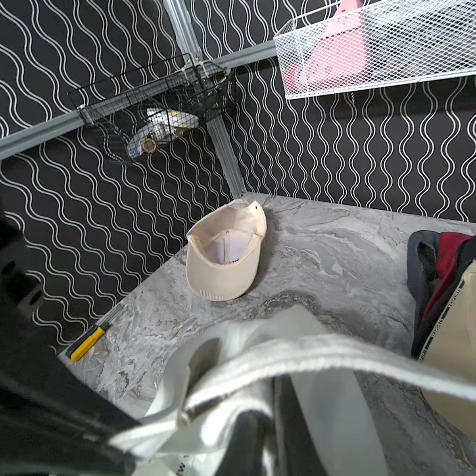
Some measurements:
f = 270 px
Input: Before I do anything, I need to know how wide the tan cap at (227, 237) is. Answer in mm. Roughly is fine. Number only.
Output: 176
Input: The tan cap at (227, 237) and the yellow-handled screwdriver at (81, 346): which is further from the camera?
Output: tan cap
